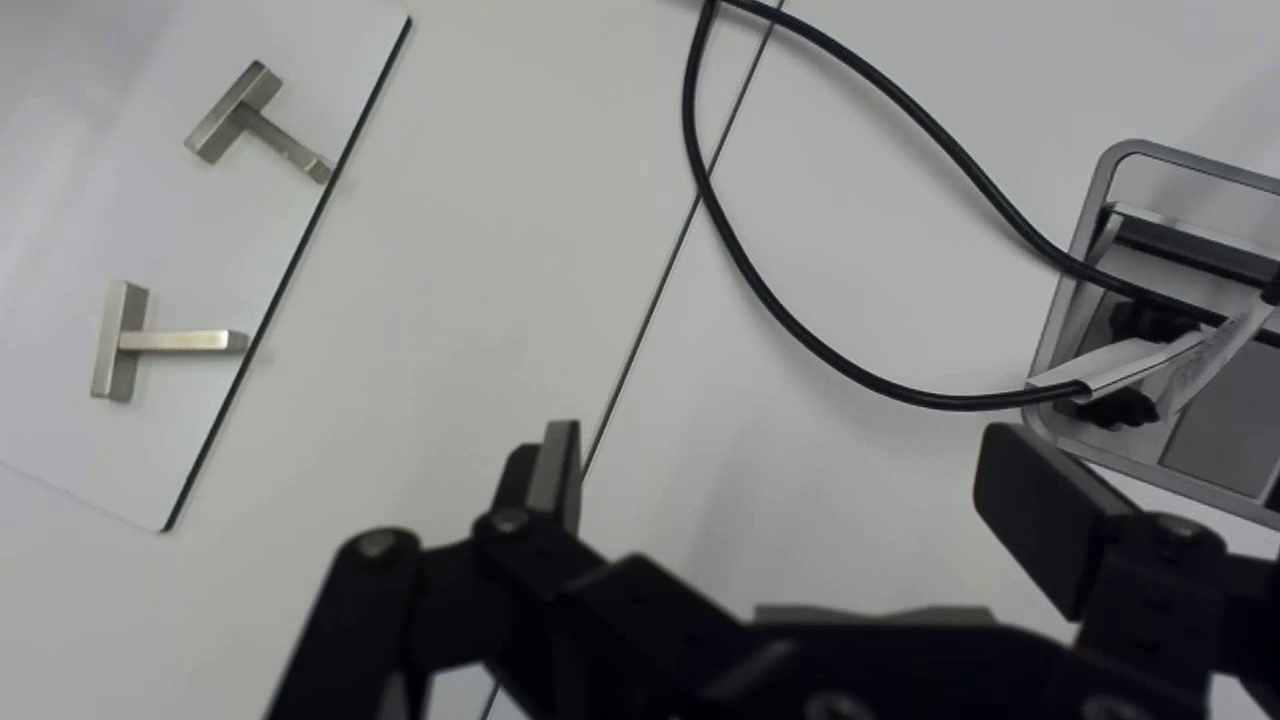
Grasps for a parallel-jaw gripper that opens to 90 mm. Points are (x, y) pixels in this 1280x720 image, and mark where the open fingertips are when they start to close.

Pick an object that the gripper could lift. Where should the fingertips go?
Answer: [[163, 380], [193, 312]]

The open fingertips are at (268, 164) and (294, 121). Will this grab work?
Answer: Yes

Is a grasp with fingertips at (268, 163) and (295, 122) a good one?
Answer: Yes

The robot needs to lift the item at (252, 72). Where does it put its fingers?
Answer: [[257, 164], [300, 120]]

